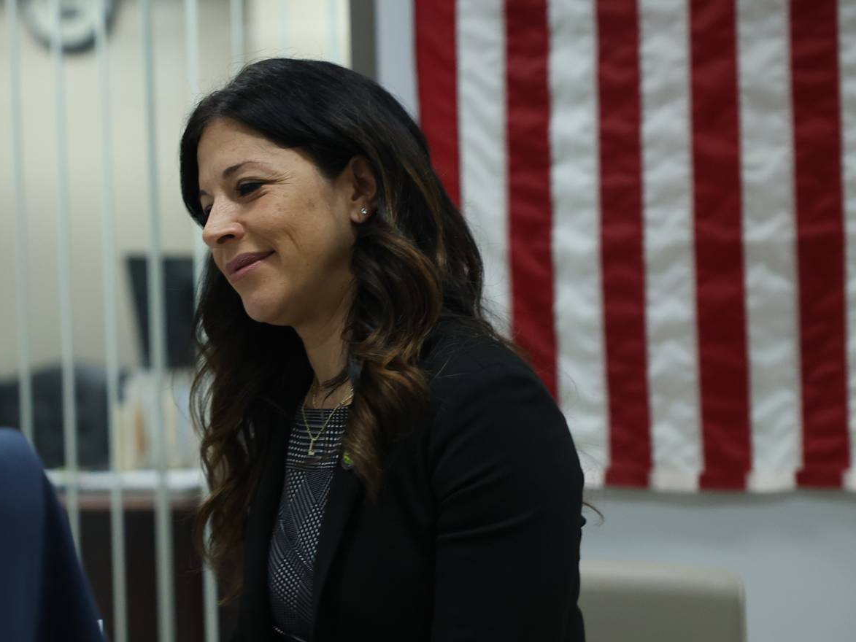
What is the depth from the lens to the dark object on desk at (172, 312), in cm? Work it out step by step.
Edge pixels: (165, 255), (173, 369)
True size across the line of sight ≈ 12.8 cm
Size in pixels = √((173 − 165)² + (369 − 255)²) = 114 px
Focal length ≈ 4220 px
Depth = focal length × true size / size in pixels = 4220 × 12.8 / 114 = 473.8 cm
